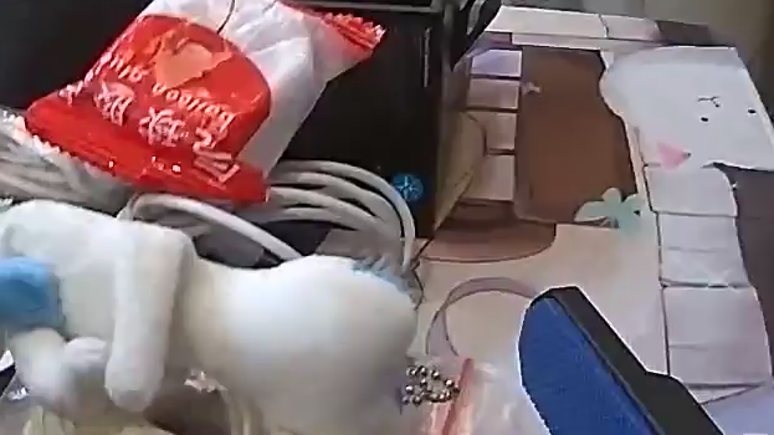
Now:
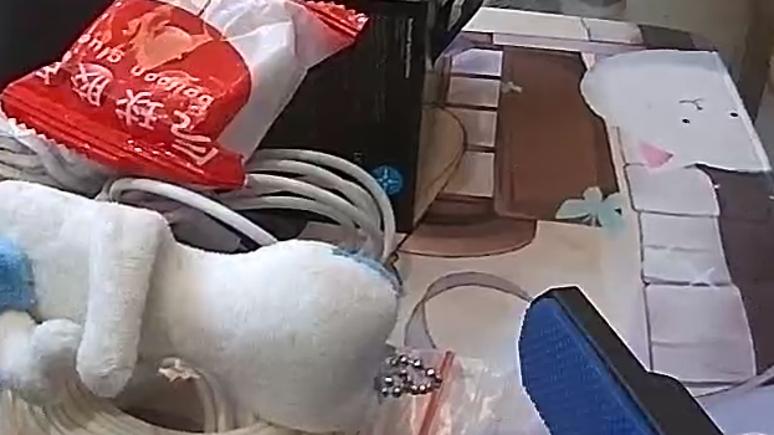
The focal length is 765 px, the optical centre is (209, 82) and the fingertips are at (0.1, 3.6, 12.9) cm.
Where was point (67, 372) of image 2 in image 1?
[96, 388]
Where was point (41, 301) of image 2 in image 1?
[69, 319]
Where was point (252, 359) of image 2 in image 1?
[275, 372]
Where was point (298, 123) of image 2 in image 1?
[318, 133]
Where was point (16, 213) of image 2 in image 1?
[42, 233]
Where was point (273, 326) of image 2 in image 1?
[295, 339]
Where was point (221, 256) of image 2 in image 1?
[244, 272]
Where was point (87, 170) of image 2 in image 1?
[111, 186]
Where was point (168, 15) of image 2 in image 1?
[187, 32]
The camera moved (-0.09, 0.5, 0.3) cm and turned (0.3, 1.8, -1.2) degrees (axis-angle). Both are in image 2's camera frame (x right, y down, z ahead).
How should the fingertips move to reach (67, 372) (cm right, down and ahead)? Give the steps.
Match in image 1: (96, 388)
Lens distortion: too large to triangulate
Depth ≈ 12.9 cm
Right of the camera ≈ -2.5 cm
Down from the camera ≈ 5.2 cm
Offset = (right, down, depth) - fingertips = (-2.5, 5.2, 12.9) - (0.1, 3.6, 12.9) = (-2.6, 1.6, 0.0) cm
Would the fingertips close on that exact spot? maybe
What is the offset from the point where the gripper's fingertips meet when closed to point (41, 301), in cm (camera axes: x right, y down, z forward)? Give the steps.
Match in image 1: (69, 319)
Lens distortion: small
Without the rotation = (69, 319) rotated by (-0.3, -1.8, 1.2) degrees = (39, 322)
Shift in y = 322 - 301 = 21 px
Pixels from centre = 322 - 82 = 240 px
Depth = (focal length * move down - pixels from centre * move ahead) / shift = (765 * 0.5 - 240 * 0.3) / 21 = (382.5 - 72) / 21 = 310.5 / 21 = 14.8 cm
Right of the camera ≈ -3.4 cm
Down from the camera ≈ 4.4 cm
Offset = (right, down, depth) - fingertips = (-3.4, 4.4, 14.8) - (0.1, 3.6, 12.9) = (-3.5, 0.8, 1.9) cm
Would the fingertips close on that exact spot? no
